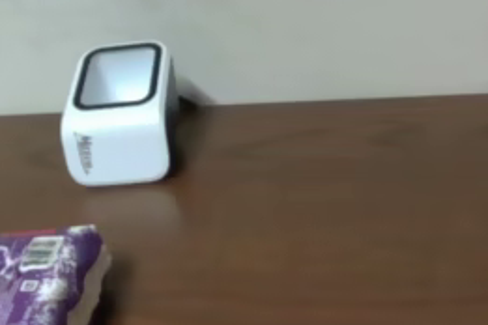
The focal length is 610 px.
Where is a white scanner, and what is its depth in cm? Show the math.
Position in the image: (120, 113)
Edge pixels: (62, 113), (172, 113)
Size in the image = 172 - 62 = 110 px
Actual size ~ 9.1 cm
Depth = focal length * actual size / size in the image = 610 * 9.1 / 110 = 50.5 cm
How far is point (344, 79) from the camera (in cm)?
59.9
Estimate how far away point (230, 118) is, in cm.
60.5
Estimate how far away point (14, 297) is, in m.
0.310
